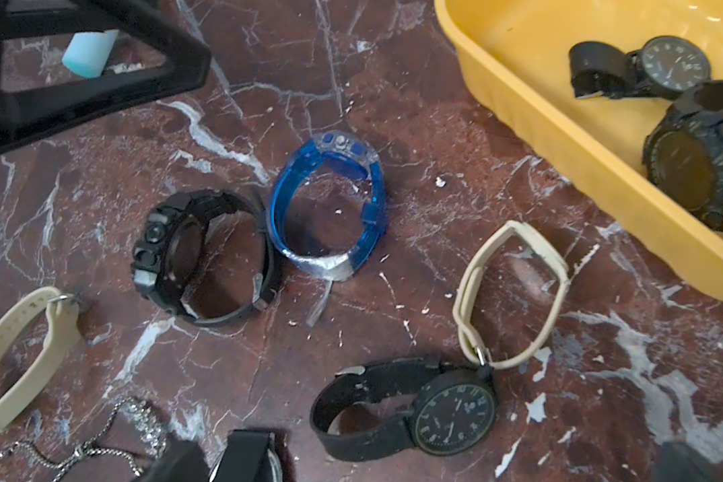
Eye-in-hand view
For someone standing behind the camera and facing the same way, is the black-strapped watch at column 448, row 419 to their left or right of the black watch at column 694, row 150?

Left.

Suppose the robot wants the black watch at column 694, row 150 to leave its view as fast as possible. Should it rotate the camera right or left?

Left.

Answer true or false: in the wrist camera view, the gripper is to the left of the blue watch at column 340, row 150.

False.

